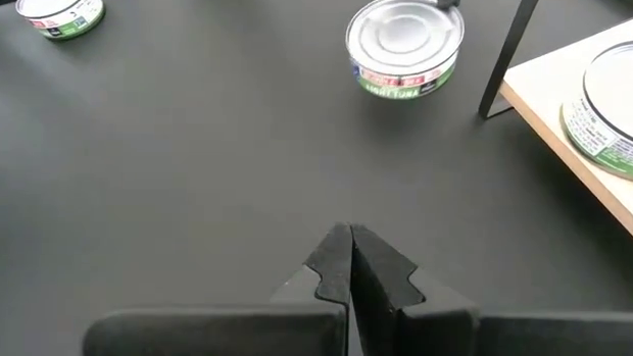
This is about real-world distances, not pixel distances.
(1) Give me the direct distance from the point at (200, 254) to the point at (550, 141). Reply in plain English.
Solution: Looks like 26.5 cm.
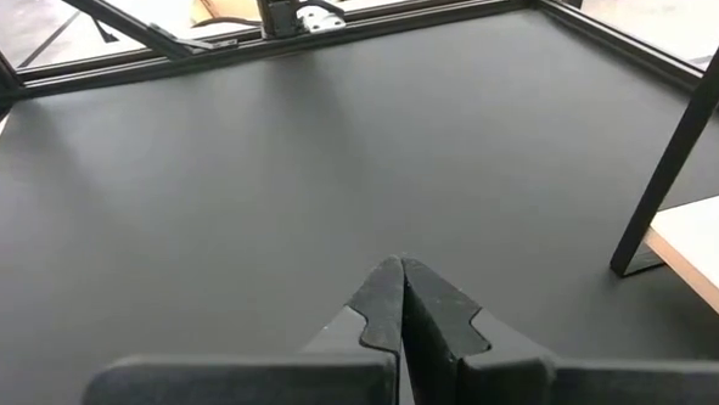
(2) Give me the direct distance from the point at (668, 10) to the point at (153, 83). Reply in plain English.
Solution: Looks like 334.1 cm.
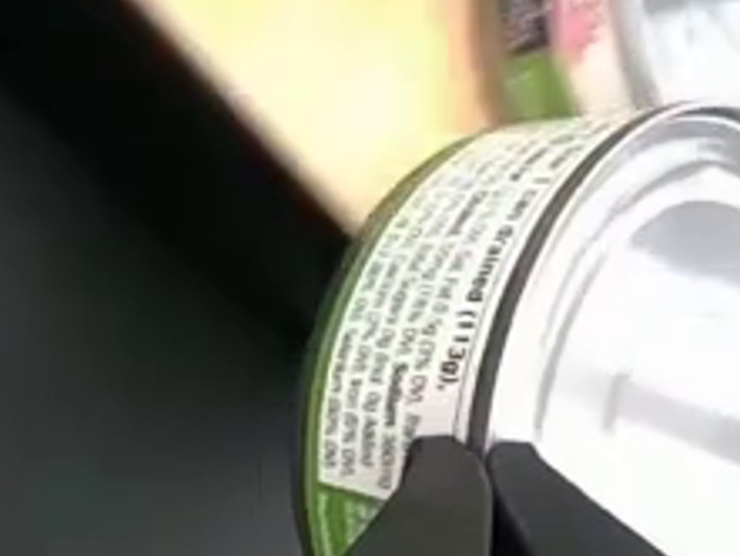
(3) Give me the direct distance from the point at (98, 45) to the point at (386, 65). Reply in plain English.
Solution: Looks like 5.0 cm.
